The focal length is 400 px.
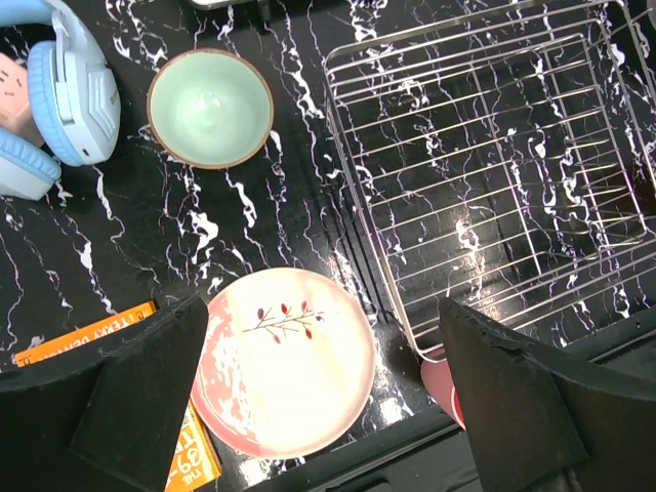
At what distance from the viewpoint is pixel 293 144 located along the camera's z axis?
0.467 meters

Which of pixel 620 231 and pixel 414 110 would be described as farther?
pixel 620 231

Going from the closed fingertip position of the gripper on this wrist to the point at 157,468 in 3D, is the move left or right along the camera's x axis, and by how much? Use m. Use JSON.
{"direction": "left", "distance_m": 0.044}

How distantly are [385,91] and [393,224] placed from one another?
0.542 feet

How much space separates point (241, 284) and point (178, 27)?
0.986 feet

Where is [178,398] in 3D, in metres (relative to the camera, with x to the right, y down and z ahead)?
(-0.045, 0.045, 0.119)

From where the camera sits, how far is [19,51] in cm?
41.8

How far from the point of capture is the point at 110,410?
0.081 m

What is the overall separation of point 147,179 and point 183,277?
4.49 inches

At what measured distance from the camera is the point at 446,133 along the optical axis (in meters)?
0.503

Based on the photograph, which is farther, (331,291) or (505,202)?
(505,202)

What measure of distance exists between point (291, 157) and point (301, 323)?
7.55 inches

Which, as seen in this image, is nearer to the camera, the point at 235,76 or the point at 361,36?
the point at 235,76

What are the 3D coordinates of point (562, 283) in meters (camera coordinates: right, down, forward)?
(0.308, 0.045, 0.524)

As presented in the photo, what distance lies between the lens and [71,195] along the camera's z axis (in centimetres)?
42.1

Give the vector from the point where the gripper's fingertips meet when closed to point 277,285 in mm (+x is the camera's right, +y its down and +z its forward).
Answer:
(-56, 21, 299)

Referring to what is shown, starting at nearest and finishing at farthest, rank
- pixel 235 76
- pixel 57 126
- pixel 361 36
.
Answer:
pixel 57 126 → pixel 235 76 → pixel 361 36

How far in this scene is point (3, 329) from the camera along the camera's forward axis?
40.4cm

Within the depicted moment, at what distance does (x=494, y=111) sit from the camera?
0.517 meters

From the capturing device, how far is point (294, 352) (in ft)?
1.475

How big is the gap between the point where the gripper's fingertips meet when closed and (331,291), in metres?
0.310

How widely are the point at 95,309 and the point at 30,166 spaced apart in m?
0.155

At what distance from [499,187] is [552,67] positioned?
188mm

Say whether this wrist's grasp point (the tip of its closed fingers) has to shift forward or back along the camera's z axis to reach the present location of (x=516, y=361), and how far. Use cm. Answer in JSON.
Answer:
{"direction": "back", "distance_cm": 6.0}

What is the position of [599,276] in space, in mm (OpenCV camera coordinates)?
(365, 36, 536)

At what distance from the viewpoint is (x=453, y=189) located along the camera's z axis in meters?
0.502

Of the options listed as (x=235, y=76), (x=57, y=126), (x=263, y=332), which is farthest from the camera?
(x=263, y=332)
